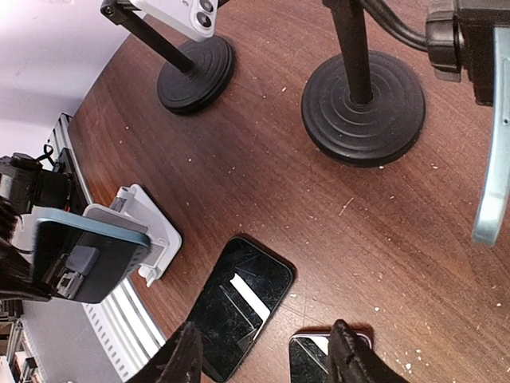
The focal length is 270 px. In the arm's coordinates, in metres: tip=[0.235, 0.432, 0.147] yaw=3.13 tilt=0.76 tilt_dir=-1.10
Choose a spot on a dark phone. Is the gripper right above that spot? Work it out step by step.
Dark phone: at (249, 282)
Where the gripper would land: (328, 289)
Error right in the image ~ -0.069 m
Error up in the image ~ 0.006 m
Image right, in the arm's axes = (cos(yaw), sin(yaw)) = (cos(3.13), sin(3.13)) = (-1.000, 0.012)
Image up, in the arm's axes = (-sin(yaw), cos(yaw)) = (-0.012, -1.000)
Move = error right * image right + error up * image up = -0.069 * (-1.000, 0.012) + 0.006 * (-0.012, -1.000) = (0.069, -0.007) m
New position = tip + move = (0.235, 0.432) + (0.069, -0.007) = (0.304, 0.425) m
Length of the move = sqrt(0.069**2 + (-0.007)**2) = 0.069 m
Lined up (within 0.02 m)? 0.069 >= 0.02, so no
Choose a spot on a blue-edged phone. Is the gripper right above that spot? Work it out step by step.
Blue-edged phone: at (84, 255)
Where the gripper would land: (328, 289)
Error right in the image ~ -0.111 m
Error up in the image ~ 0.027 m
Image right, in the arm's axes = (cos(yaw), sin(yaw)) = (cos(3.13), sin(3.13)) = (-1.000, 0.012)
Image up, in the arm's axes = (-sin(yaw), cos(yaw)) = (-0.012, -1.000)
Move = error right * image right + error up * image up = -0.111 * (-1.000, 0.012) + 0.027 * (-0.012, -1.000) = (0.111, -0.028) m
New position = tip + move = (0.235, 0.432) + (0.111, -0.028) = (0.346, 0.404) m
Length of the move = sqrt(0.111**2 + (-0.028)**2) = 0.114 m
Lined up (within 0.02 m)? 0.114 >= 0.02, so no
